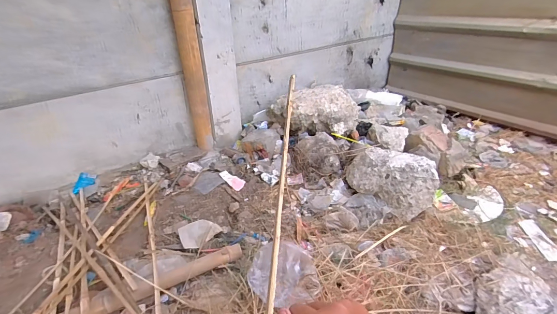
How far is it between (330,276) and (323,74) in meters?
1.318

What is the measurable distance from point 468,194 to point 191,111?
131.7cm

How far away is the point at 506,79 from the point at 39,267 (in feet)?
7.521

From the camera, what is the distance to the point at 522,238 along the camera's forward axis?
3.608ft

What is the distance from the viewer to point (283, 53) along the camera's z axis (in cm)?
165.8

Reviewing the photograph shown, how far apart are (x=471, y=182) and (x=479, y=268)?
0.449 meters

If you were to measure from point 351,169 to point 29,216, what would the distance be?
1337mm

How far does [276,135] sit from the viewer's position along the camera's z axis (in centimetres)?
155.8

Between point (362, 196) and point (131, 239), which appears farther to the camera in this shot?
point (362, 196)

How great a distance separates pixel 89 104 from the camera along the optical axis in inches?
49.02

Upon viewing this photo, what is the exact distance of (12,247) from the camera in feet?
3.434

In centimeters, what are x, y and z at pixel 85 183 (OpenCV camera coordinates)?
(-88.8, 12.0, 135.5)

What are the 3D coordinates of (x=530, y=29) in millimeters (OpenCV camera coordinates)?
(1213, -611, 1415)

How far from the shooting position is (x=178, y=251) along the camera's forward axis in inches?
40.81

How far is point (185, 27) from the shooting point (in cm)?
125.3

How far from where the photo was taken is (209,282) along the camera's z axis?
3.040ft

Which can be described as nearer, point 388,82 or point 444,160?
point 444,160

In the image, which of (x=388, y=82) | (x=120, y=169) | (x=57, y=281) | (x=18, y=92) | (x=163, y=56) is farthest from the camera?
(x=388, y=82)

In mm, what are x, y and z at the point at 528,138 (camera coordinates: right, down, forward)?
(1364, -100, 1608)

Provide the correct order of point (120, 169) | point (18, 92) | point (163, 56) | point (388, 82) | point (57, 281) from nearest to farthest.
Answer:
1. point (57, 281)
2. point (18, 92)
3. point (163, 56)
4. point (120, 169)
5. point (388, 82)

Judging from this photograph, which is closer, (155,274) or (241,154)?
(155,274)

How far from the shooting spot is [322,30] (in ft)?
5.705

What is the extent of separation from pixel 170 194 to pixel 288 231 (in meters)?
0.551
